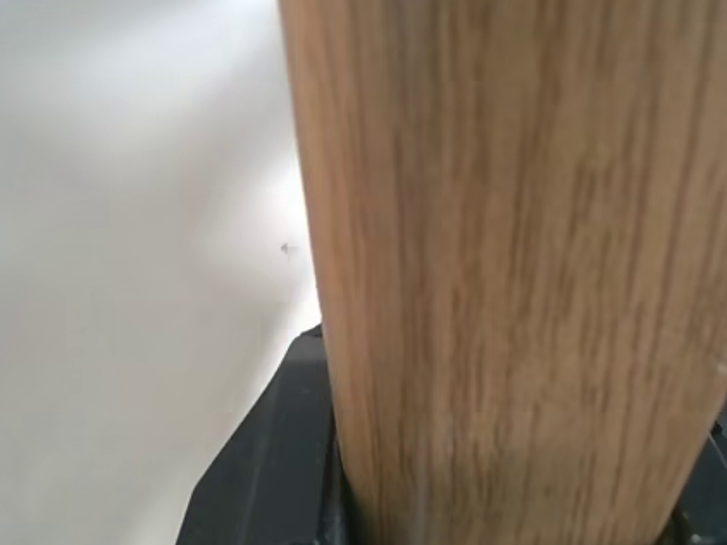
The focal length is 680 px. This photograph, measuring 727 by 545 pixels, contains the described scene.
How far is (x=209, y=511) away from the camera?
0.060 m

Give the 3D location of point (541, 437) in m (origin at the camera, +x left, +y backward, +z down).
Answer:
(-0.014, -0.052, 0.013)

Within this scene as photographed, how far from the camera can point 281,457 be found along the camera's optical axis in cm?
6.3

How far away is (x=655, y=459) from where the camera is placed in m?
0.054

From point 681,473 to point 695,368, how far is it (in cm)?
1.1

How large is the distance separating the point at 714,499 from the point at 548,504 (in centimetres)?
1.6

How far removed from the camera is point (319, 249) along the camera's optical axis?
5.2cm

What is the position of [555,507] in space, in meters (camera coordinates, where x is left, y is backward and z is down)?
(-0.016, -0.056, 0.020)

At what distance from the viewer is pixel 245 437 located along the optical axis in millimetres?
66

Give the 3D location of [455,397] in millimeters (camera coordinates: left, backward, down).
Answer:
(-7, -50, 9)

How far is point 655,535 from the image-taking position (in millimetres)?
58

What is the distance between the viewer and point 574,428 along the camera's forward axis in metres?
0.052

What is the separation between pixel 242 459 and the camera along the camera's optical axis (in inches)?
2.52

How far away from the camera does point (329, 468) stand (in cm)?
6.3

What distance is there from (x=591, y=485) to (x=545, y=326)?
0.017 metres

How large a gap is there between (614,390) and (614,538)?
0.017 m
